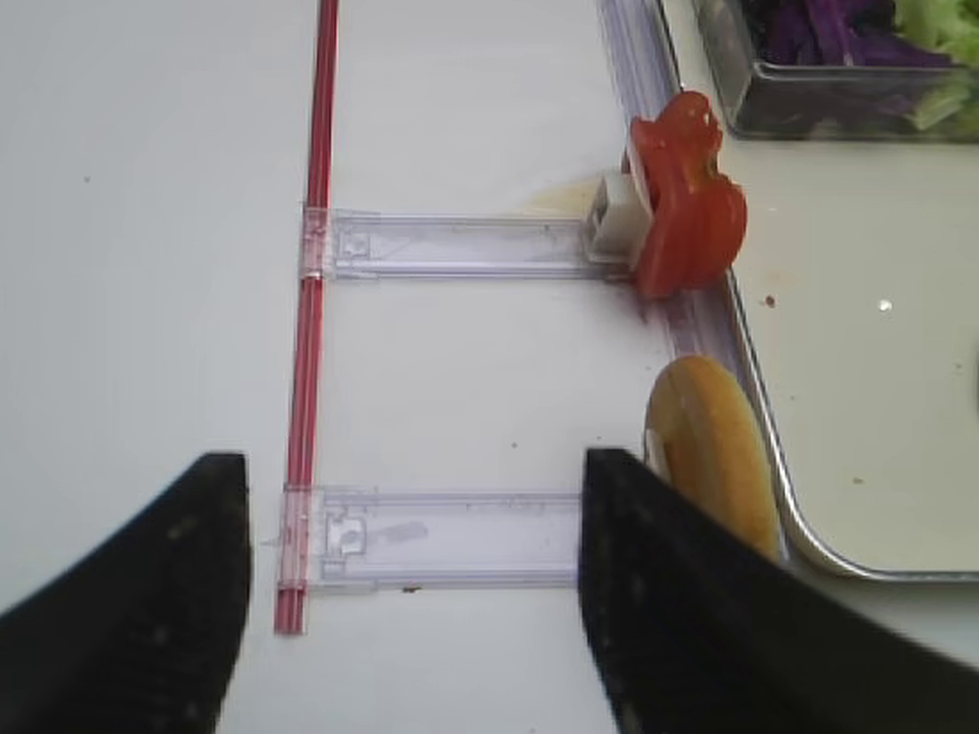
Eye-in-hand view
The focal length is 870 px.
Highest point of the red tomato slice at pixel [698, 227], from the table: 6.1 cm
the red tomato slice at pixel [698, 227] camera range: 35.6 cm
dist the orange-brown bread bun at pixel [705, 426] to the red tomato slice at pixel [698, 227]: 11.4 cm
